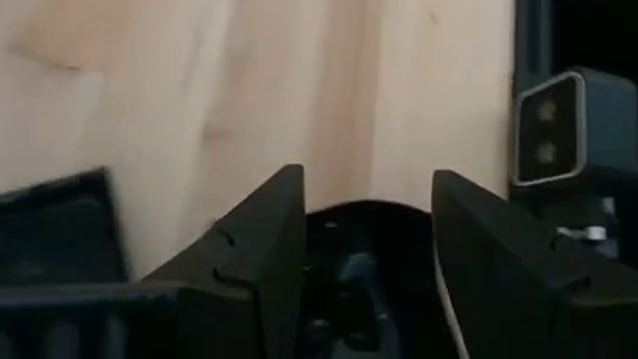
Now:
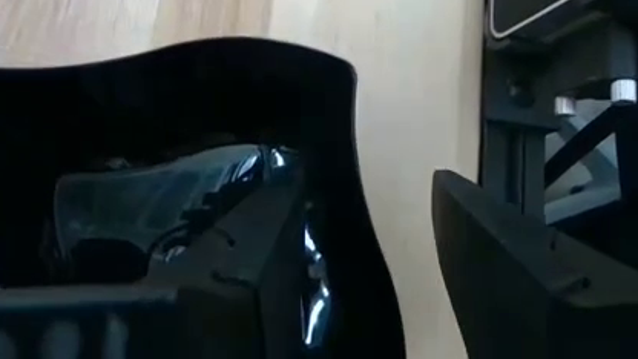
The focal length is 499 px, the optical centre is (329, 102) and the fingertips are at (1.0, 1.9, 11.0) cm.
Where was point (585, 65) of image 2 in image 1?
[574, 212]
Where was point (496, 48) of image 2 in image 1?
[519, 188]
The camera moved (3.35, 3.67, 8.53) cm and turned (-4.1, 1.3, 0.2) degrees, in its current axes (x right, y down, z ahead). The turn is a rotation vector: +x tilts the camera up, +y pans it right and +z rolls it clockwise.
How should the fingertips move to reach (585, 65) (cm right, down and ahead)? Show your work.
In image 1: (574, 212)
Lens distortion: small
Corrected for the turn = (574, 212) rotated by (4.1, -1.3, -0.2) degrees = (557, 173)
Shift in y = 173 - 65 = 108 px
Pixels from centre = 173 - 102 = 71 px
Depth = (focal length * move down - pixels from centre * move ahead) / shift = (499 * 3.67 - 71 * 8.53) / 108 = (1831.33 - 605.63) / 108 = 1225.7 / 108 = 11.3 cm
Right of the camera = (x - centre x) * depth / focal length = (585 - 329) * 11.3 / 499 = 5.8 cm
Down from the camera = (y - centre y) * depth / focal length = (65 - 102) * 11.3 / 499 = -0.8 cm
Offset = (right, down, depth) - fingertips = (5.8, -0.8, 11.3) - (1.0, 1.9, 11.0) = (4.8, -2.7, 0.3) cm
Is that point where the fingertips would close? no
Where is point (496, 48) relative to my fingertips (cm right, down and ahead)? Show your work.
In image 1: (519, 188)
Lens distortion: small
Corrected for the turn = (519, 188) rotated by (4.1, -1.3, -0.2) degrees = (505, 150)
Shift in y = 150 - 48 = 102 px
Pixels from centre = 150 - 102 = 48 px
Depth = (focal length * move down - pixels from centre * move ahead) / shift = (499 * 3.67 - 48 * 8.53) / 102 = (1831.33 - 409.44) / 102 = 1421.89 / 102 = 13.9 cm
Right of the camera = (x - centre x) * depth / focal length = (496 - 329) * 13.9 / 499 = 4.7 cm
Down from the camera = (y - centre y) * depth / focal length = (48 - 102) * 13.9 / 499 = -1.5 cm
Offset = (right, down, depth) - fingertips = (4.7, -1.5, 13.9) - (1.0, 1.9, 11.0) = (3.7, -3.4, 2.9) cm
Is that point where the fingertips would close? no
